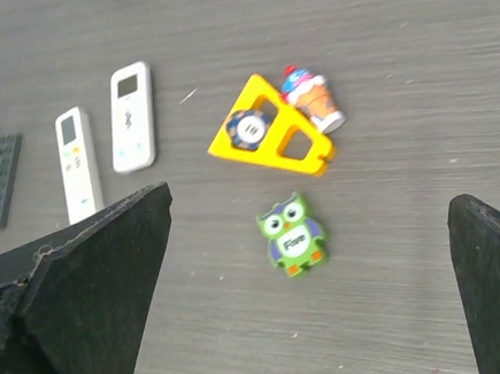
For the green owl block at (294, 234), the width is five centimetres.
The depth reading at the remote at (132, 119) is fifty-seven centimetres.
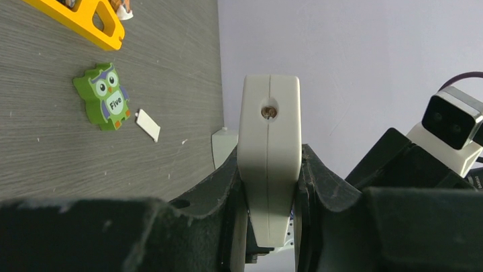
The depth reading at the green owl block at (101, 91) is thirty-two centimetres.
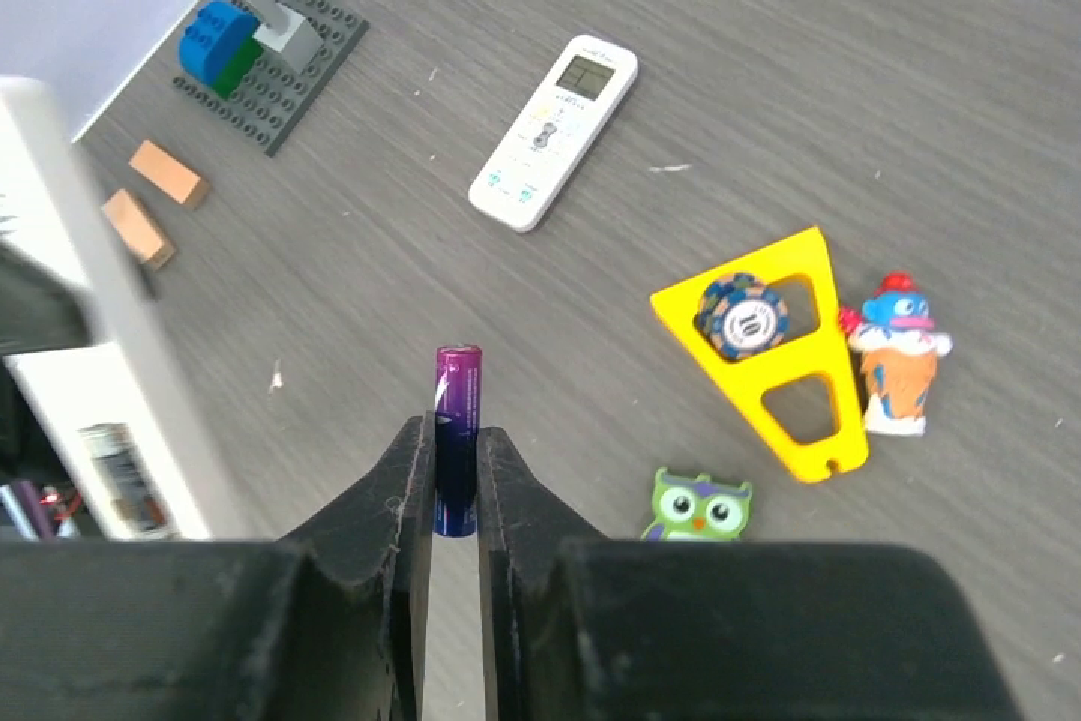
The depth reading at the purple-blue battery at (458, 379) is fourteen centimetres.
